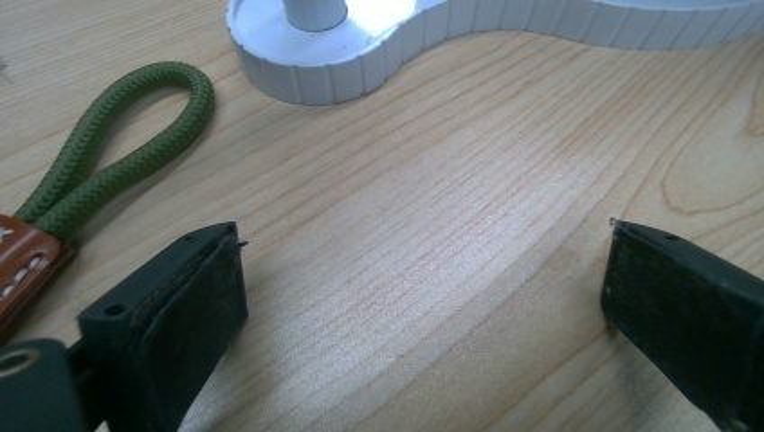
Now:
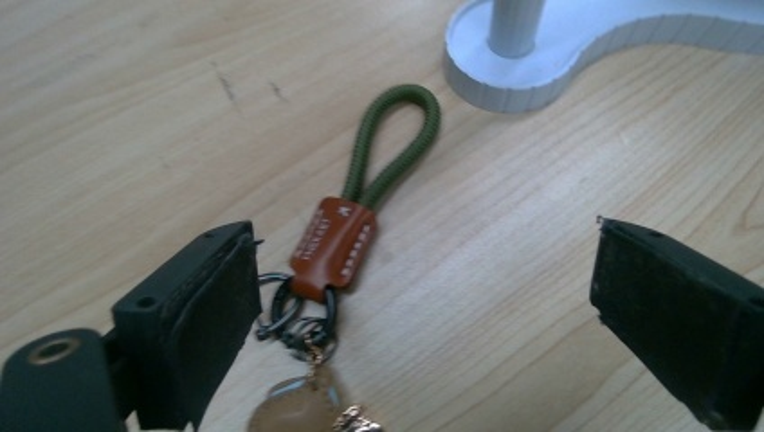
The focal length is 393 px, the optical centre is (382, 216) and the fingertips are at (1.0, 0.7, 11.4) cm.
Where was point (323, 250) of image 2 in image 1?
out of view
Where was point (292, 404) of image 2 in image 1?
out of view
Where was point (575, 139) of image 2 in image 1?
[394, 140]
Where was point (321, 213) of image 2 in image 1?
out of view
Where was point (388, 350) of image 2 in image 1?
out of view
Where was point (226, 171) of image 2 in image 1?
out of view
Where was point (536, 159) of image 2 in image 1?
[336, 165]
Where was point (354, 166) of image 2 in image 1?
[55, 168]
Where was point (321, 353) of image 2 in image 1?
out of view
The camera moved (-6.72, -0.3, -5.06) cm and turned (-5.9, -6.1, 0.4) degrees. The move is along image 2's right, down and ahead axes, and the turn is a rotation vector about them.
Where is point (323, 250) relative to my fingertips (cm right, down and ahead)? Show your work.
Match in image 1: out of view, so can't triangulate
Depth ≈ 14.8 cm
Right of the camera = (x − centre x) × depth / focal length = (323 − 382) × 14.8 / 393 = -2.2 cm
Down from the camera = (y − centre y) × depth / focal length = (250 − 216) × 14.8 / 393 = 1.3 cm
Offset = (right, down, depth) − fingertips = (-2.2, 1.3, 14.8) − (1.0, 0.7, 11.4) = (-3.2, 0.6, 3.4) cm
Between the fingers? no
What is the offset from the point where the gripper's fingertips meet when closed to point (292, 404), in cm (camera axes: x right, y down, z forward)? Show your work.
Match in image 1: out of view, so can't triangulate
Depth ≈ 13.4 cm
Right of the camera = (x − centre x) × depth / focal length = (292 − 382) × 13.4 / 393 = -3.1 cm
Down from the camera = (y − centre y) × depth / focal length = (404 − 216) × 13.4 / 393 = 6.4 cm
Offset = (right, down, depth) − fingertips = (-3.1, 6.4, 13.4) − (1.0, 0.7, 11.4) = (-4.1, 5.7, 2.0) cm
Between the fingers? no
